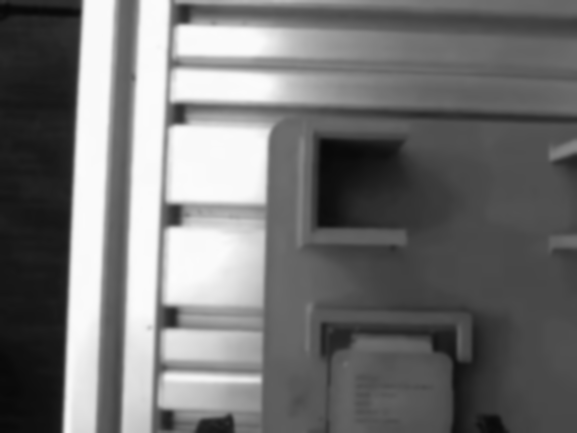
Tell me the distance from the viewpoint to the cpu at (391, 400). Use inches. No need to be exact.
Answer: About 8 inches
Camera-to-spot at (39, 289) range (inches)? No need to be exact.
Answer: About 43 inches
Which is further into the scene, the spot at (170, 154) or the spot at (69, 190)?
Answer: The spot at (69, 190)
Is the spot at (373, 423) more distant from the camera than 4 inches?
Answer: Yes
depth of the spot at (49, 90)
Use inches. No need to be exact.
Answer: About 44 inches
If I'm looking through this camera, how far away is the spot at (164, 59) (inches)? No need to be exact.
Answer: About 9 inches
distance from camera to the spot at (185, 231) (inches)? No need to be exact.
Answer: About 9 inches
